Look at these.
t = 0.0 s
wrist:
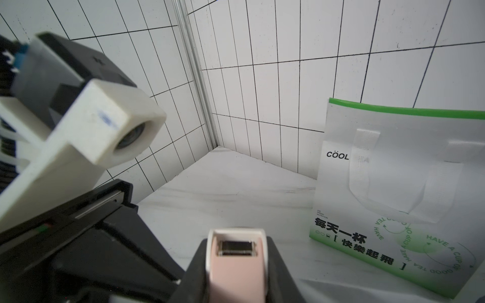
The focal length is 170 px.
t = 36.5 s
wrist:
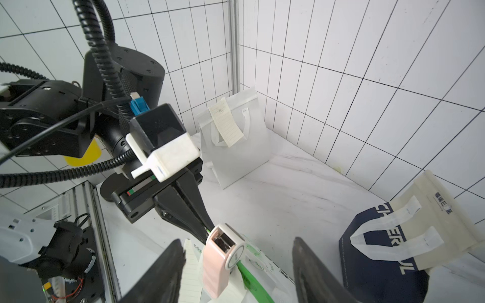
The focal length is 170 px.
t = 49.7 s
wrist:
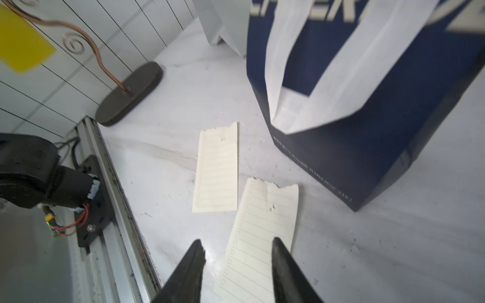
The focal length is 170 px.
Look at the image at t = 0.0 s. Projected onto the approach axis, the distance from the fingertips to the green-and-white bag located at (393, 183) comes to 13.4 cm.
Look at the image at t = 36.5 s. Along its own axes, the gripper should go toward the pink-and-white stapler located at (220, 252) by 1.3 cm to the left and 4.5 cm down.
